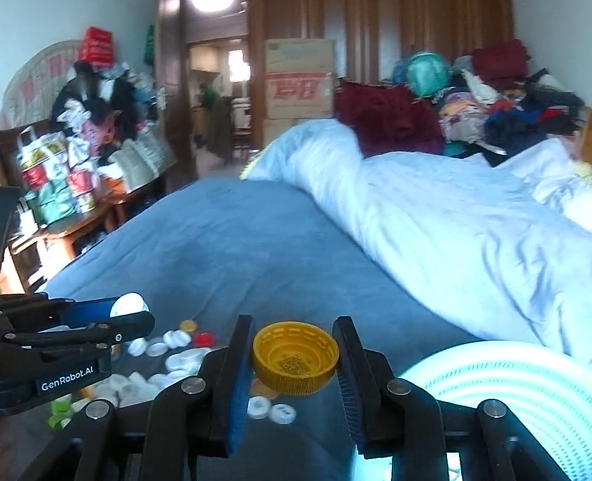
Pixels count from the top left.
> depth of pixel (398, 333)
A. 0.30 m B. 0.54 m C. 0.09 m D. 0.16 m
B
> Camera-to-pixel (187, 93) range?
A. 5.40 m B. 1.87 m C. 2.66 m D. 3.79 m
C
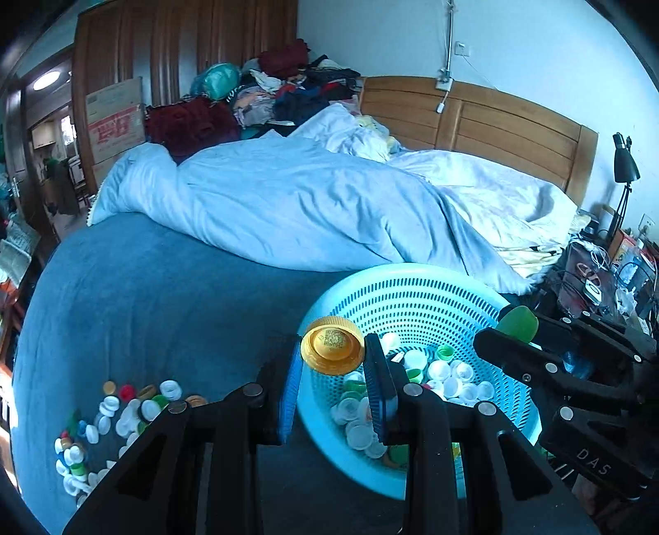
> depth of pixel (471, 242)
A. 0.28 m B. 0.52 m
B
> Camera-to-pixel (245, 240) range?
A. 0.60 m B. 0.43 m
A
